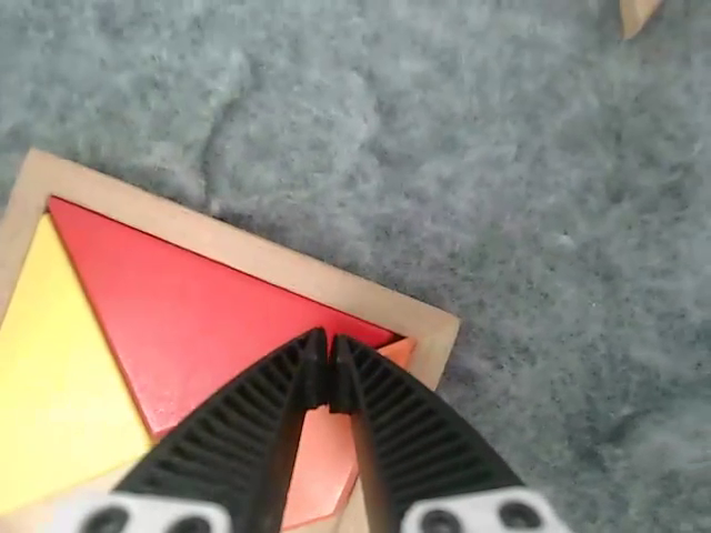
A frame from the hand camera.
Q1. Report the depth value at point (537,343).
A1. 14.1 centimetres

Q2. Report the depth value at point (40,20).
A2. 14.0 centimetres

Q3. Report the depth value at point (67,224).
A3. 13.2 centimetres

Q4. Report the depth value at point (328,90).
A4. 14.0 centimetres

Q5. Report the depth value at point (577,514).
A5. 14.2 centimetres

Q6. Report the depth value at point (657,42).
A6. 13.7 centimetres

